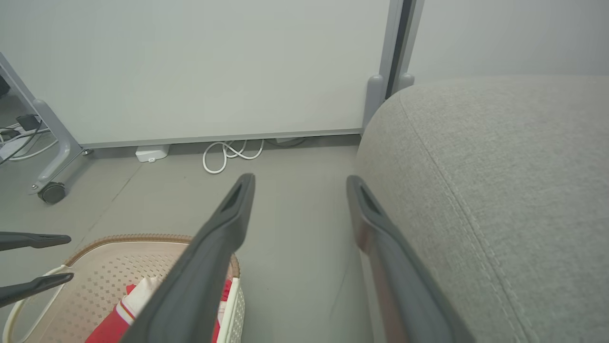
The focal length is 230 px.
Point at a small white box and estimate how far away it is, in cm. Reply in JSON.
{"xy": [151, 153], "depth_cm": 76.5}
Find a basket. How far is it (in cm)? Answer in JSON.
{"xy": [121, 258], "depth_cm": 40.4}
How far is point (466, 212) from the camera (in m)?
0.168
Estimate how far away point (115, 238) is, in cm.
37.7
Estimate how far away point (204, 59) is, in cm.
56.7
